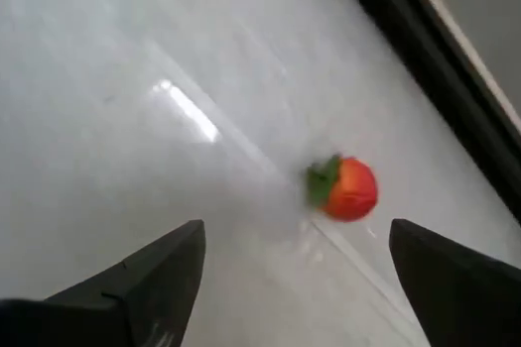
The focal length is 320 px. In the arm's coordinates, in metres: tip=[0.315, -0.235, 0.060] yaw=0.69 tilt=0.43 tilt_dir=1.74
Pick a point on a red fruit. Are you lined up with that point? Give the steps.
Red fruit: at (341, 181)
Where the gripper would land: (257, 215)
Gap right in the picture ≈ 0.042 m
Gap up in the picture ≈ 0.018 m
Picture right, in the arm's axes = (cos(yaw), sin(yaw)) = (cos(0.69), sin(0.69)) = (0.771, 0.637)
Picture up, in the arm's axes = (-sin(yaw), cos(yaw)) = (-0.637, 0.771)
Move = gap right × picture right + gap up × picture up = 0.042 × (0.771, 0.637) + 0.018 × (-0.637, 0.771) = (0.021, 0.041) m
New position = tip + move = (0.315, -0.235) + (0.021, 0.041) = (0.336, -0.194) m
Length of the move = √(0.021² + 0.041²) = 0.046 m
Lined up (within 0.02 m)? 0.046 ≥ 0.02, so no
